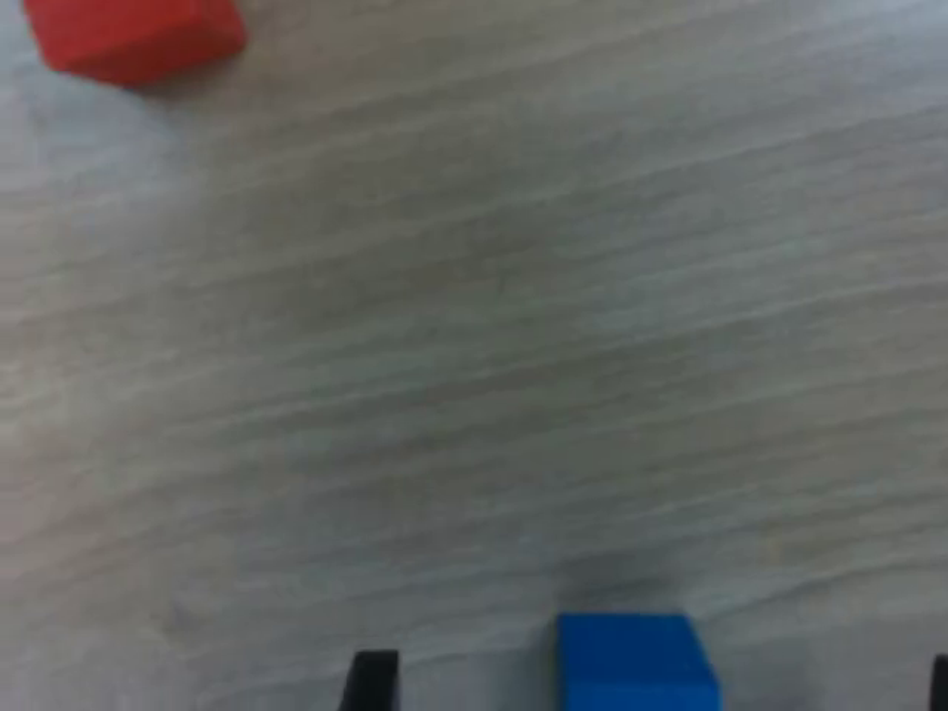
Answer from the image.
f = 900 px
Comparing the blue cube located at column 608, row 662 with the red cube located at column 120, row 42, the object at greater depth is the blue cube.
